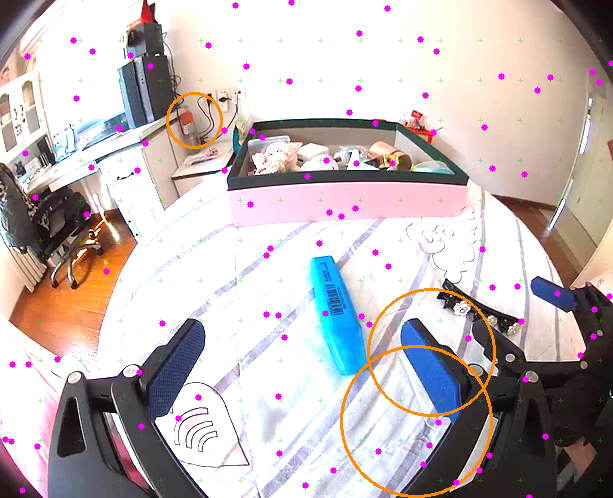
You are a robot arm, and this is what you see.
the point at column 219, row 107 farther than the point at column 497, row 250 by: 90.6 cm.
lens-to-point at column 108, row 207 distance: 155.9 cm.
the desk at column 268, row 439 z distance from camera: 10.5 cm.
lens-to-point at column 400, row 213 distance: 25.3 cm.
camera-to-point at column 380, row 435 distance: 10.4 cm.
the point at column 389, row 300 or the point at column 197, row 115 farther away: The point at column 197, row 115.
